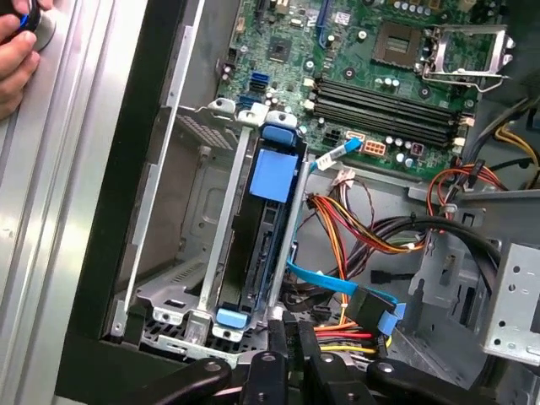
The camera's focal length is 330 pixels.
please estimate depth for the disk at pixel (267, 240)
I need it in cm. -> Somewhere near 19.1 centimetres.
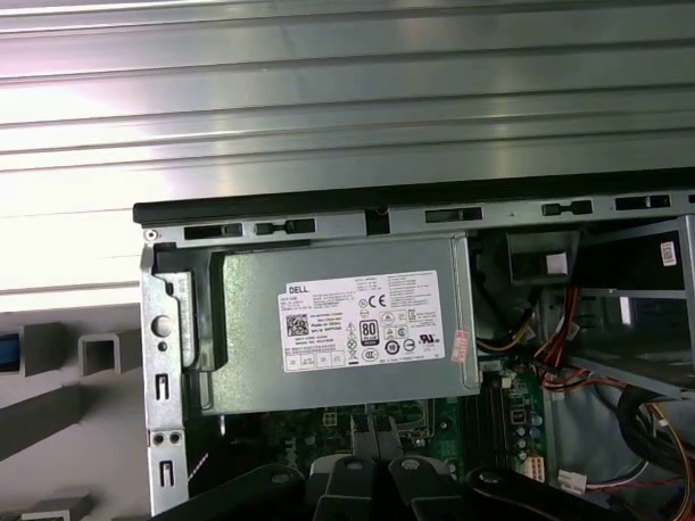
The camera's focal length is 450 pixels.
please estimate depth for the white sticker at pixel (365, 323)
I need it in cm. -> Somewhere near 21.6 centimetres.
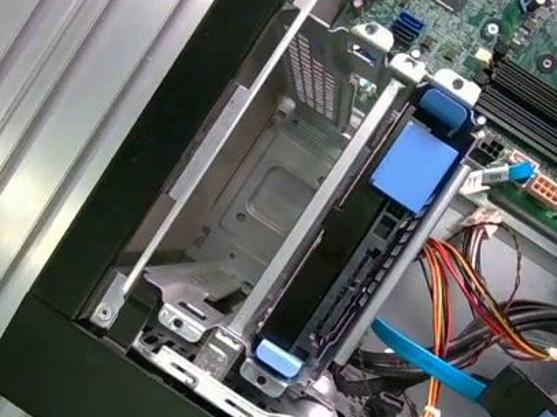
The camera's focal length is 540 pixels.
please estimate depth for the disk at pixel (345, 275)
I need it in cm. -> Somewhere near 19.3 centimetres.
